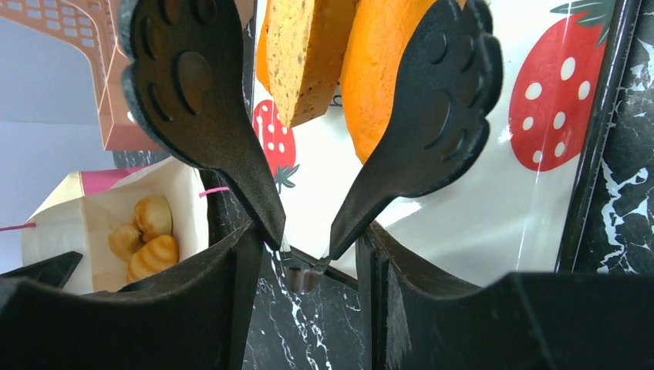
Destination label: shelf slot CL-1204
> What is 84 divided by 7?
84 divided by 7 is 12.
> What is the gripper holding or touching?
Black hand-shaped tongs
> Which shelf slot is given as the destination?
The destination is shelf slot CL-1204.
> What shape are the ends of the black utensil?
They are shaped like hands with rounded fingers.
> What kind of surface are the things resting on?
A dark, marble-patterned surface with white veins
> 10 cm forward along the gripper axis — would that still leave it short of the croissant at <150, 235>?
Yes.
